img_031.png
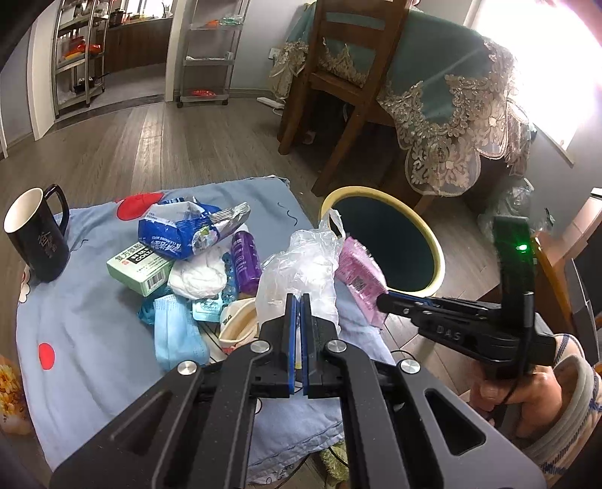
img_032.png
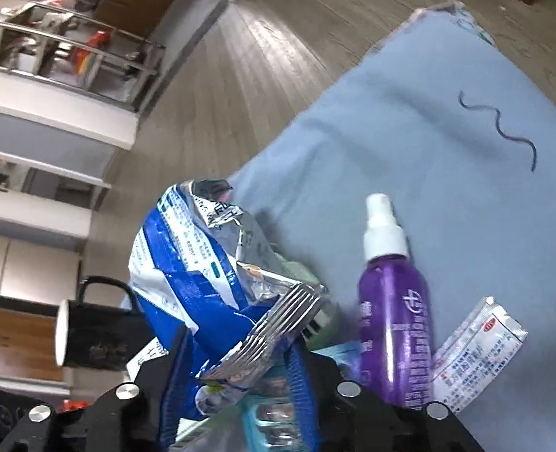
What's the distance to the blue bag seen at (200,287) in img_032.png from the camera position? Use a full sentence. The blue bag seen at (200,287) in img_032.png sits 115 mm from the camera.
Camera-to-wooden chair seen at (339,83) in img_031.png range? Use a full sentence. The estimated depth of the wooden chair seen at (339,83) in img_031.png from the camera is 638 mm.
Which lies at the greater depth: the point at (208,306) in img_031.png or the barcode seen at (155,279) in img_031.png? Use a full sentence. Of the point at (208,306) in img_031.png and the barcode seen at (155,279) in img_031.png, the more remote from the camera is the point at (208,306) in img_031.png.
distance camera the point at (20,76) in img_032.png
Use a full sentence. The point at (20,76) in img_032.png sits 1315 mm from the camera.
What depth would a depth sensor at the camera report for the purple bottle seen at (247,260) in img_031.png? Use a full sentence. From where the picture was taken, the purple bottle seen at (247,260) in img_031.png is about 277 mm away.
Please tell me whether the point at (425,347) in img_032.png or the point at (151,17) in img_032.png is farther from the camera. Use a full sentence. Ranking the point at (425,347) in img_032.png and the point at (151,17) in img_032.png by depth, the farther comes out as the point at (151,17) in img_032.png.
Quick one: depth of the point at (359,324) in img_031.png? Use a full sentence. From where the picture was taken, the point at (359,324) in img_031.png is about 287 mm away.
